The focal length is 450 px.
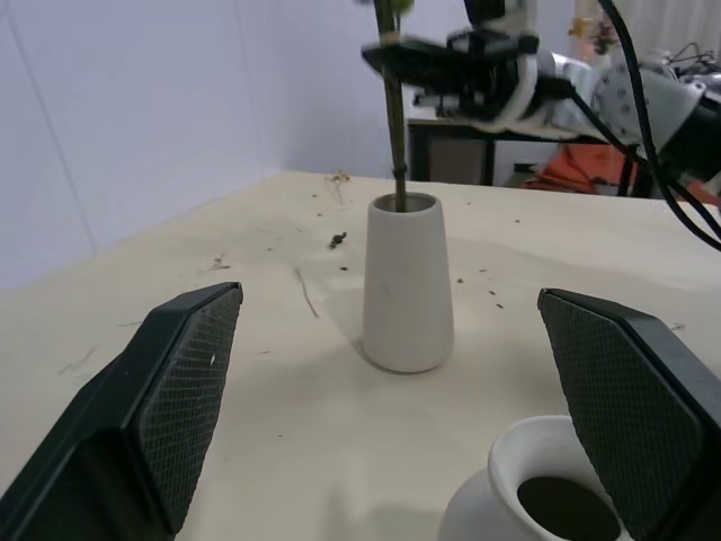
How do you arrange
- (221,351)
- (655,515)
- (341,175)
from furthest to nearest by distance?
(341,175) > (221,351) > (655,515)

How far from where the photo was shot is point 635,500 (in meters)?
0.07

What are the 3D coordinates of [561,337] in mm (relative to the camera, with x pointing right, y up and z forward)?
(42, -14, 94)

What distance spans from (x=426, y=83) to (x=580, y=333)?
26.1 cm

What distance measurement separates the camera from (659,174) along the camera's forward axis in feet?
1.10

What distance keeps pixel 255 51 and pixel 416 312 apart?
690mm

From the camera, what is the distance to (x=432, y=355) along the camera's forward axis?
345 millimetres

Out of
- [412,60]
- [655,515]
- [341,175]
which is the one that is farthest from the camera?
[341,175]

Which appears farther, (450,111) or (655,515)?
(450,111)

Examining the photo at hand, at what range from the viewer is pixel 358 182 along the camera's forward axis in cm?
88.5

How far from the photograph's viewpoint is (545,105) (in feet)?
1.12

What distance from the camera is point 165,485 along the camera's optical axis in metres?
0.06

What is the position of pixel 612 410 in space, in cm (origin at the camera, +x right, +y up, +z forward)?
(4.3, -2.3, 7.4)

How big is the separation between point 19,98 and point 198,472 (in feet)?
2.11

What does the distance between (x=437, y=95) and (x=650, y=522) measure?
0.997ft

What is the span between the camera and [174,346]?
6.9 cm

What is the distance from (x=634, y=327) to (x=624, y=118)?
1.083ft

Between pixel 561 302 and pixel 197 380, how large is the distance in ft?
0.24

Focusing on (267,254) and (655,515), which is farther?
(267,254)

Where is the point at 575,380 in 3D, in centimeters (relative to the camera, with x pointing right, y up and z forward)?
(4.2, -2.1, 8.7)

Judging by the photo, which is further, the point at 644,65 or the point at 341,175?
the point at 341,175

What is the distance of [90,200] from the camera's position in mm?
620

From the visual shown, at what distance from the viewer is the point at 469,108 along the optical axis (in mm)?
328
